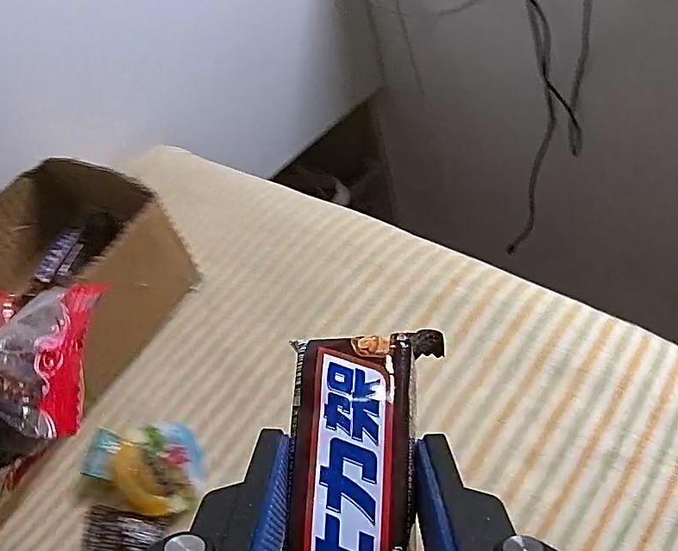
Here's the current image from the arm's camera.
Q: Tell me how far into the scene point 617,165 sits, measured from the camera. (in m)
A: 0.487 m
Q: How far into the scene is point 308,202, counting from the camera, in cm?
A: 32.2 cm
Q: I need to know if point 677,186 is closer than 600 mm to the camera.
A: yes
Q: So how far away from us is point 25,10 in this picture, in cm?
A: 31.1 cm
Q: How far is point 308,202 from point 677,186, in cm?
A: 37.7 cm
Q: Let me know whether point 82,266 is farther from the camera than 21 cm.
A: yes
